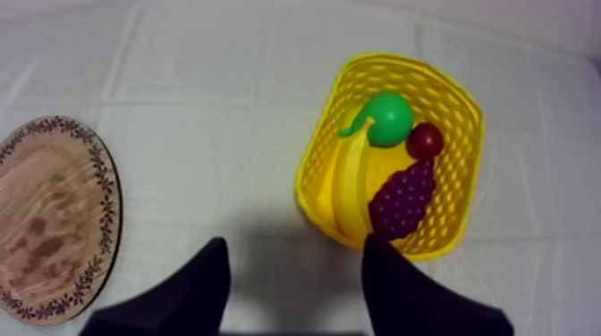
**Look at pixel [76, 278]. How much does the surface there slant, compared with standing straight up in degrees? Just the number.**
80

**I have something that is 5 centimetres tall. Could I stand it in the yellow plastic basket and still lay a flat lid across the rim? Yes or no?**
Yes

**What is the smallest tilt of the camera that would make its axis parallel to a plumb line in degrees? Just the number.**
17

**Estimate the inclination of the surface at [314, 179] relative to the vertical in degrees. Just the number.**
29

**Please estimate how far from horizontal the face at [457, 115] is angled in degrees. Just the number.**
79

